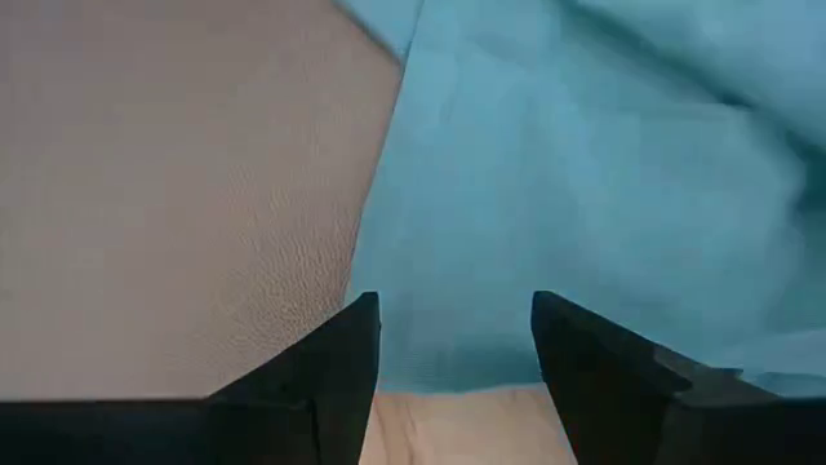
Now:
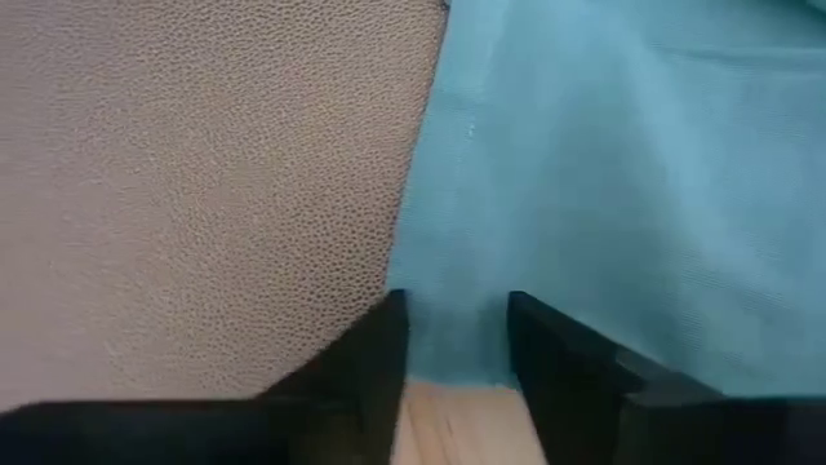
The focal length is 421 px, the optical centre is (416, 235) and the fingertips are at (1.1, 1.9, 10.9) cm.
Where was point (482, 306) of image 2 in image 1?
[436, 315]
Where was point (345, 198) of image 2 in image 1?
[312, 222]
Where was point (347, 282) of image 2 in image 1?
[312, 297]
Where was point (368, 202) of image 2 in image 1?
[330, 224]
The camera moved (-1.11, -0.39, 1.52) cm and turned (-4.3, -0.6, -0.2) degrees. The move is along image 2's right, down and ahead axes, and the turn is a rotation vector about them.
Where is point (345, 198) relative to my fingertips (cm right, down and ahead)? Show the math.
Match in image 1: (312, 222)
Lens distortion: small
With the camera's turn undone = (312, 222) rotated by (4.3, 0.6, 0.2) degrees = (316, 190)
Parallax in x = 316 - 345 = -29 px
Pixels from centre = 316 - 416 = -100 px
Depth = (focal length × move right - pixels from centre × move ahead) / parallax = (421 × (-1.11) - (-100) × 1.52) / (-29) = (-467.31 - (-152)) / (-29) = -315.31 / (-29) = 10.9 cm
Right of the camera = (x - centre x) × depth / focal length = (345 - 416) × 10.9 / 421 = -1.8 cm
Down from the camera = (y - centre y) × depth / focal length = (198 - 235) × 10.9 / 421 = -1.0 cm
From the fingertips = (right, down, depth) - fingertips = (-1.8, -1.0, 10.9) - (1.1, 1.9, 10.9) = (-2.9, -2.9, 0.0) cm
Between the fingers? no
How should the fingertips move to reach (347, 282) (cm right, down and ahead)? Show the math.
Match in image 1: (312, 297)
Lens distortion: small
With the camera's turn undone = (312, 297) rotated by (4.3, 0.6, 0.2) degrees = (317, 265)
Parallax in x = 317 - 347 = -30 px
Pixels from centre = 317 - 416 = -99 px
Depth = (focal length × move right - pixels from centre × move ahead) / parallax = (421 × (-1.11) - (-99) × 1.52) / (-30) = (-467.31 - (-150.48)) / (-30) = -316.83 / (-30) = 10.6 cm
Right of the camera = (x - centre x) × depth / focal length = (347 - 416) × 10.6 / 421 = -1.7 cm
Down from the camera = (y - centre y) × depth / focal length = (282 - 235) × 10.6 / 421 = 1.2 cm
From the fingertips = (right, down, depth) - fingertips = (-1.7, 1.2, 10.6) - (1.1, 1.9, 10.9) = (-2.8, -0.7, -0.3) cm
Between the fingers? maybe
